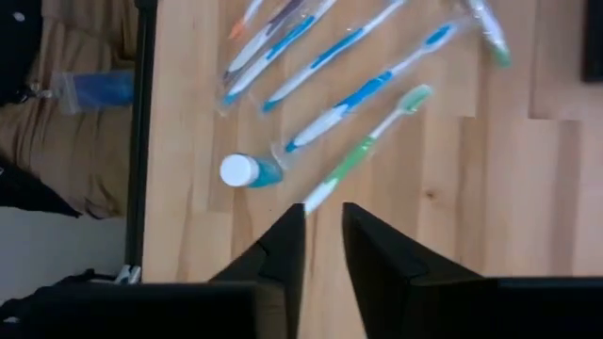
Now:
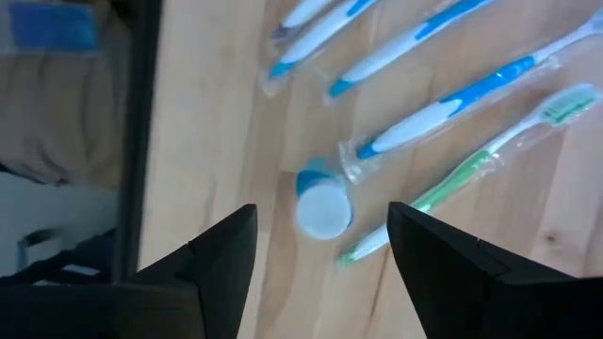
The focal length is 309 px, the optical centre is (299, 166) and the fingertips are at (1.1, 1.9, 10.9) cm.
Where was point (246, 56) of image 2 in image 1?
[206, 93]
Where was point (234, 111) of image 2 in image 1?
[201, 129]
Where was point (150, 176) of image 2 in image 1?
[150, 181]
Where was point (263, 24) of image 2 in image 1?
[216, 71]
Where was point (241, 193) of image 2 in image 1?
[211, 187]
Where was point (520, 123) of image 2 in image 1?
[390, 115]
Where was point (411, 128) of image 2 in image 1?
[318, 127]
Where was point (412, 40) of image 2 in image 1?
[309, 69]
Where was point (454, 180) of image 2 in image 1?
[352, 159]
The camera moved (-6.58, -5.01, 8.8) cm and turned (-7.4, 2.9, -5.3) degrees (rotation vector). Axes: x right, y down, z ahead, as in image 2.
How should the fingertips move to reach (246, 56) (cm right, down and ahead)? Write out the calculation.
Match in image 1: (206, 93)
Lens distortion: small
Without the rotation = (206, 93) rotated by (7.4, -2.9, 5.3) degrees = (194, 38)
Disparity in x = 194 − 246 = -52 px
Pixels from centre = 194 − 299 = -105 px
Depth = (focal length × move right − pixels from centre × move ahead) ÷ disparity = (309 × (-6.58) − (-105) × 8.8) ÷ (-52) = (-2033.22 − (-924)) ÷ (-52) = -1109.22 ÷ (-52) = 21.3 cm
Right of the camera = (x − centre x) × depth ÷ focal length = (246 − 299) × 21.3 ÷ 309 = -3.7 cm
Down from the camera = (y − centre y) × depth ÷ focal length = (56 − 166) × 21.3 ÷ 309 = -7.6 cm
Offset = (right, down, depth) − fingertips = (-3.7, -7.6, 21.3) − (1.1, 1.9, 10.9) = (-4.8, -9.5, 10.4) cm
Between the fingers? no
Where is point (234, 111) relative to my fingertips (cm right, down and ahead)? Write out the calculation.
Match in image 1: (201, 129)
Lens distortion: small
Without the rotation = (201, 129) rotated by (7.4, -2.9, 5.3) degrees = (187, 77)
Disparity in x = 187 − 234 = -47 px
Pixels from centre = 187 − 299 = -112 px
Depth = (focal length × move right − pixels from centre × move ahead) ÷ disparity = (309 × (-6.58) − (-112) × 8.8) ÷ (-47) = (-2033.22 − (-985.6)) ÷ (-47) = -1047.62 ÷ (-47) = 22.3 cm
Right of the camera = (x − centre x) × depth ÷ focal length = (234 − 299) × 22.3 ÷ 309 = -4.7 cm
Down from the camera = (y − centre y) × depth ÷ focal length = (111 − 166) × 22.3 ÷ 309 = -4.0 cm
Offset = (right, down, depth) − fingertips = (-4.7, -4.0, 22.3) − (1.1, 1.9, 10.9) = (-5.8, -5.9, 11.4) cm
Between the fingers? no
